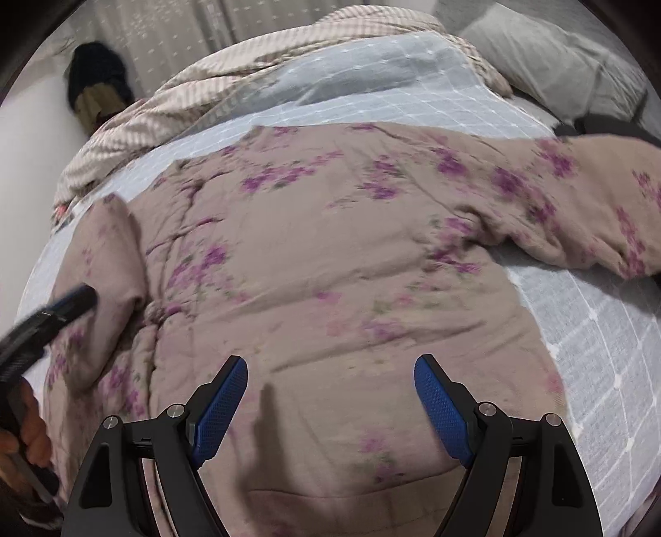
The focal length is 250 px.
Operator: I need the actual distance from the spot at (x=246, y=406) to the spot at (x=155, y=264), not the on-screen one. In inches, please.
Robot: approximately 7.6 in
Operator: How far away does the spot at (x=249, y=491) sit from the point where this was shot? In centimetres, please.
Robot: approximately 10.6 cm
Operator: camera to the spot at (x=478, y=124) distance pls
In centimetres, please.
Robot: approximately 34.4 cm
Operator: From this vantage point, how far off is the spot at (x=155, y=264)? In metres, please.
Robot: approximately 0.228 m
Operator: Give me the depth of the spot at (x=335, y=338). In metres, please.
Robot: approximately 0.147 m
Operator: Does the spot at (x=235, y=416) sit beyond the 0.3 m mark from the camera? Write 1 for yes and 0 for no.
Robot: 0
